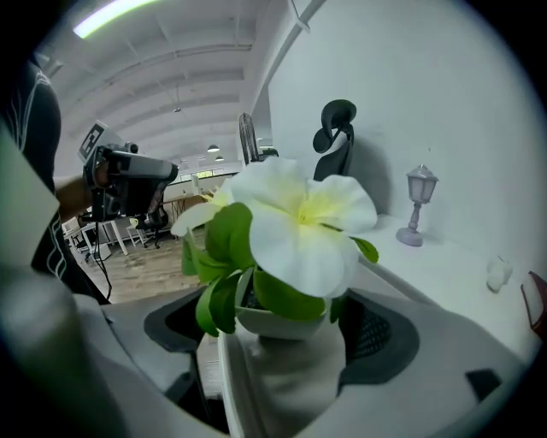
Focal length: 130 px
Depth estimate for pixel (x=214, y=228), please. 2.7 inches
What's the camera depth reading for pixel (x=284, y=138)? 46.8 inches
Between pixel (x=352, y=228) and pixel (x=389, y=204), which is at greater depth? pixel (x=389, y=204)
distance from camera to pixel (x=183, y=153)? 152.9 inches
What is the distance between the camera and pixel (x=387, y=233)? 11.2 inches
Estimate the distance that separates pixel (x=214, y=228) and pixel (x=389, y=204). 23.0 inches
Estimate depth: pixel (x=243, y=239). 2.7 inches
